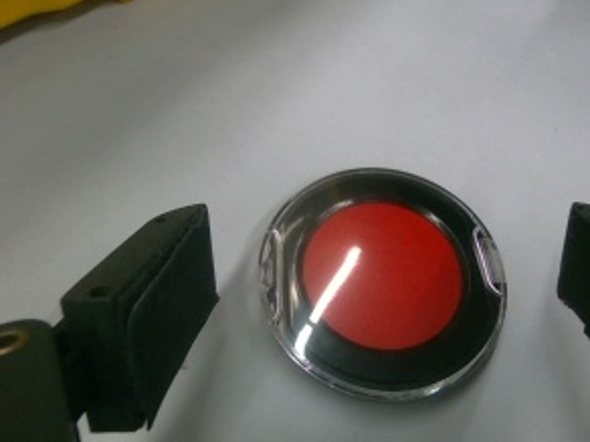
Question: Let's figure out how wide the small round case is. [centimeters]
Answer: 6.3 cm

